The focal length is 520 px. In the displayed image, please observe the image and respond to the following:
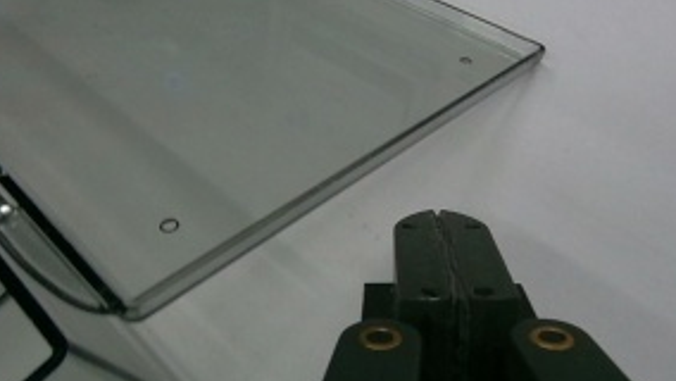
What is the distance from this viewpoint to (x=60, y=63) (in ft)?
0.60

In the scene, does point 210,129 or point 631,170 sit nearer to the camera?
point 631,170

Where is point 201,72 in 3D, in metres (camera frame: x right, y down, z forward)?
(-0.042, -0.036, 0.168)

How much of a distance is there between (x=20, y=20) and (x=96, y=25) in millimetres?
33

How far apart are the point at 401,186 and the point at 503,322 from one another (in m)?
0.06

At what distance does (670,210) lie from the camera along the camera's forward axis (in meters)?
0.11

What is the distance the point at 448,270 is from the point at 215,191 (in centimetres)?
7.8

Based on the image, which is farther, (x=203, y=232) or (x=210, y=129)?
(x=210, y=129)

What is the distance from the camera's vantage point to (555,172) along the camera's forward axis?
0.12m

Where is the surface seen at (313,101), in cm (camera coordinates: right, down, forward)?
(-0.7, -2.5, 15.1)

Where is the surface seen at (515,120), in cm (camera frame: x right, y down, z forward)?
(4.7, -1.8, 13.3)

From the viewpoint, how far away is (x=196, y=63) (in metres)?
0.17

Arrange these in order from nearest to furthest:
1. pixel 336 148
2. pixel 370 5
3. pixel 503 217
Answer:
1. pixel 503 217
2. pixel 336 148
3. pixel 370 5

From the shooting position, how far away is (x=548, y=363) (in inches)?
2.30

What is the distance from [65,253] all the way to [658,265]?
0.461 ft

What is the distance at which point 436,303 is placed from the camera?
0.239 feet

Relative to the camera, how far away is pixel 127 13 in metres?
0.19

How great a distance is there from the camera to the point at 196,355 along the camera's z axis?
0.374 feet

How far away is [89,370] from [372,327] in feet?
0.25

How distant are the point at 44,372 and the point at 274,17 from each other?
0.12 metres

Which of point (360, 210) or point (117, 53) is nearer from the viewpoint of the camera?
point (360, 210)

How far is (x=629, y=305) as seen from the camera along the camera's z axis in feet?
0.33

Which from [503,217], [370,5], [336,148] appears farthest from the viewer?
[370,5]
